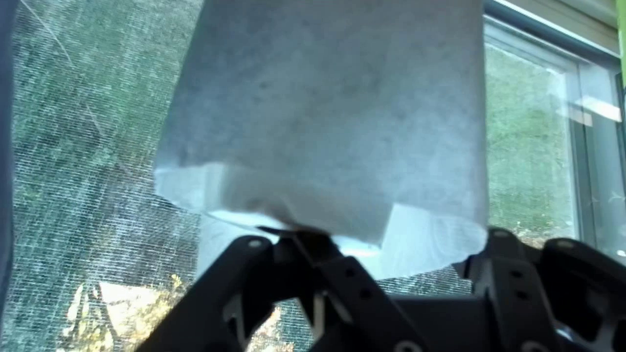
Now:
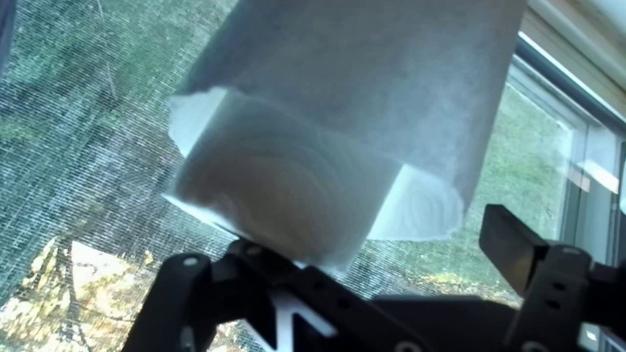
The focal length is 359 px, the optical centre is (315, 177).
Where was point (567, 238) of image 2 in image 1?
[581, 181]
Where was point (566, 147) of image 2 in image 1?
[560, 90]
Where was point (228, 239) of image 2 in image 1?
hidden
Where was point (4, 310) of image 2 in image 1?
out of view
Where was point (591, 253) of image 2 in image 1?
[608, 191]
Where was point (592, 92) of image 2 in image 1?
[575, 35]
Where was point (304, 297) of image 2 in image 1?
on the gripper
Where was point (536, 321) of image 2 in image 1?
on the gripper
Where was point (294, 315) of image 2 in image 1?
on the gripper
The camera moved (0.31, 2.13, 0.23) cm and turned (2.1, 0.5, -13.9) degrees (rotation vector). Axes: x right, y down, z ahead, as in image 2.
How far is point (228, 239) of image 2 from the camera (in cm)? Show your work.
Same point in image 1: hidden, so can't triangulate
Estimated depth ~ 23.5 cm
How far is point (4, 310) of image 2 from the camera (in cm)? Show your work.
Same point in image 1: out of view, so can't triangulate
Estimated depth ~ 18.4 cm
